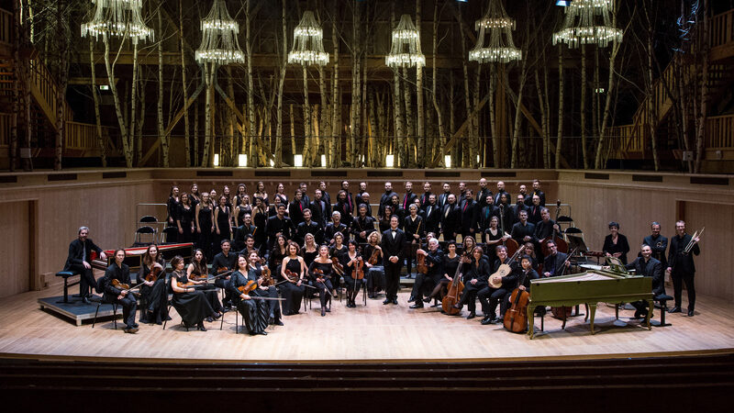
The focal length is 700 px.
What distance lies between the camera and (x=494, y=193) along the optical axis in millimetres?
16344

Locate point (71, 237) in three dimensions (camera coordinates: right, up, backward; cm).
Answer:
(-548, -57, -1303)

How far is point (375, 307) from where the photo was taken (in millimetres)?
11023

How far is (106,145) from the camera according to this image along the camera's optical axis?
20.1 m

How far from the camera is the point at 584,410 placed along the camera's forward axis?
16.0ft

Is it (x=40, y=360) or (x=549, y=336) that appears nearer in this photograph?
(x=40, y=360)

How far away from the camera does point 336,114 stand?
1866cm

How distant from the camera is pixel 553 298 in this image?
29.7ft

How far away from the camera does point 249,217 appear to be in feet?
39.9

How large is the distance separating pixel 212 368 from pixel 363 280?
510cm

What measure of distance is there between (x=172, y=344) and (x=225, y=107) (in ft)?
48.2

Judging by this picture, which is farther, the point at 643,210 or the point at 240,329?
the point at 643,210

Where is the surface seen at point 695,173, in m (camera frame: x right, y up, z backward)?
(5.57, 0.55, -11.92)

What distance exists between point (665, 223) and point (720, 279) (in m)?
1.44

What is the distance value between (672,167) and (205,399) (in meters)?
15.2

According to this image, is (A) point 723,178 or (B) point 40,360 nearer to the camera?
(B) point 40,360

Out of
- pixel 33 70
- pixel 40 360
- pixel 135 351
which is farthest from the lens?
pixel 33 70

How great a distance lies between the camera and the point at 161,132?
18234 mm

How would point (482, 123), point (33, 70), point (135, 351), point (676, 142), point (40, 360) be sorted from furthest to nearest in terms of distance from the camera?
point (482, 123) > point (676, 142) > point (33, 70) > point (135, 351) > point (40, 360)

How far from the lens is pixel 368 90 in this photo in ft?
76.0

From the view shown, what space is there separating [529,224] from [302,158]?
9.41 m

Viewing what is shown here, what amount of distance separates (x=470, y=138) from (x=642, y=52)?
495cm

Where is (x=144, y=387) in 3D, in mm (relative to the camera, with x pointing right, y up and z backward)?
(-1585, -1291, -5016)
